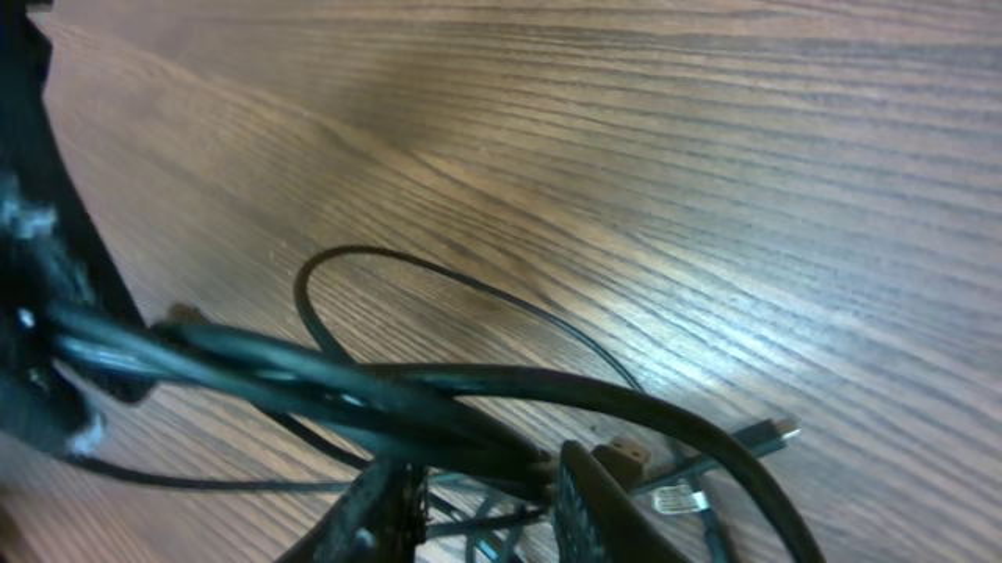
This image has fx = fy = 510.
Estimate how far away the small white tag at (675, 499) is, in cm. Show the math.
True size ≈ 2.1 cm
Endpoints: (653, 502), (705, 495)
Apparent size = √((705 - 653)² + (502 - 495)²) = 52 px
Distance = focal length × true size / apparent size = 510 × 2.1 / 52 = 20.6 cm
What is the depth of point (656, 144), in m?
0.238
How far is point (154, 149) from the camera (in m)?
0.389
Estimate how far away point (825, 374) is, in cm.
19.3
